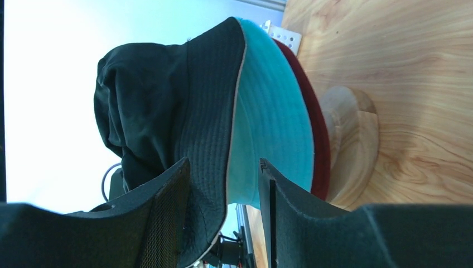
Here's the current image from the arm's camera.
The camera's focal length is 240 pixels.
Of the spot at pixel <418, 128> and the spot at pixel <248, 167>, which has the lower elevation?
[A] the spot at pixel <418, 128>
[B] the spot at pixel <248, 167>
[A]
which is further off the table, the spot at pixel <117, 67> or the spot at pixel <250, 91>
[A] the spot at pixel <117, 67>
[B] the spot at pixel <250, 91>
[A]
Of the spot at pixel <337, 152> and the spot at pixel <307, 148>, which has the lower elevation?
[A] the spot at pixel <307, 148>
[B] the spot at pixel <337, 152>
[B]
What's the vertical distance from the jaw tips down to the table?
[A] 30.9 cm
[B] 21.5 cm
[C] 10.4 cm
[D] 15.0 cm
[D]
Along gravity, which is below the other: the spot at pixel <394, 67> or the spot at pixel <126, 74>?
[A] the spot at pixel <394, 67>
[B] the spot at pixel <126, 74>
[A]
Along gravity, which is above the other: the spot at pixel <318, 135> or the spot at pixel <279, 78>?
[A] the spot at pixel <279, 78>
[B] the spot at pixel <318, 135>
[A]
